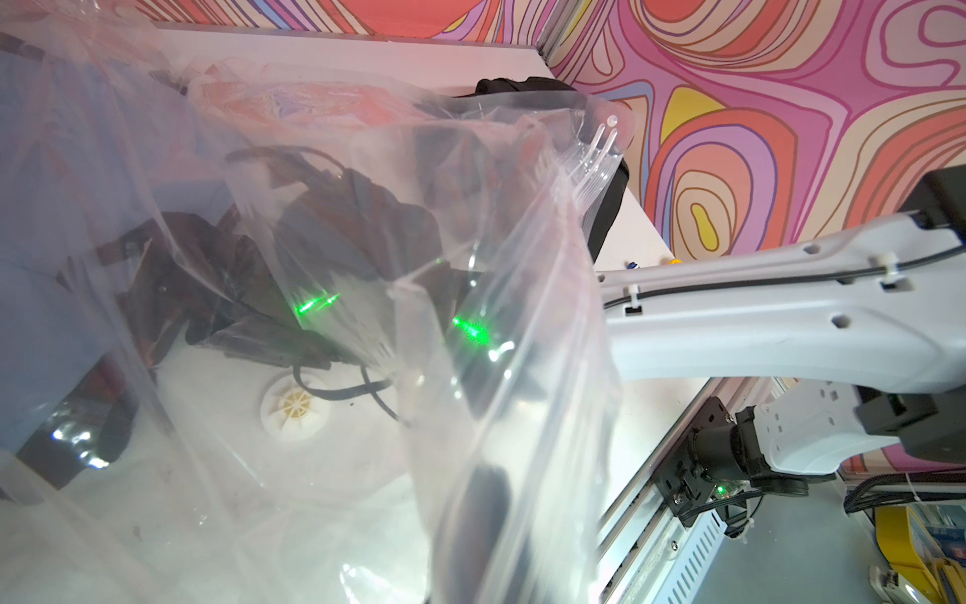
The straight-line distance between the gripper tips and the white valve at [295, 405] is 10.3 in.
